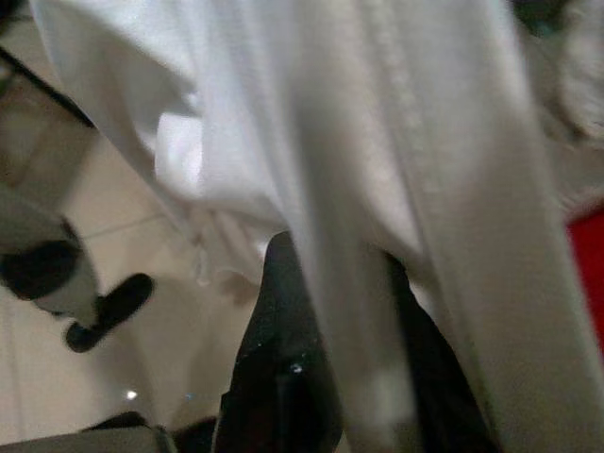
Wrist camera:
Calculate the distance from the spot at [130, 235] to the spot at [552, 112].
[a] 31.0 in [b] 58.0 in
[a] 31.0 in
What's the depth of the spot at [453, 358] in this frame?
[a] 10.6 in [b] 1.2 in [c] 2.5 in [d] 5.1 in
[c] 2.5 in
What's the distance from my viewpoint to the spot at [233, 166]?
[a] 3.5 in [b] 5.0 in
[a] 3.5 in
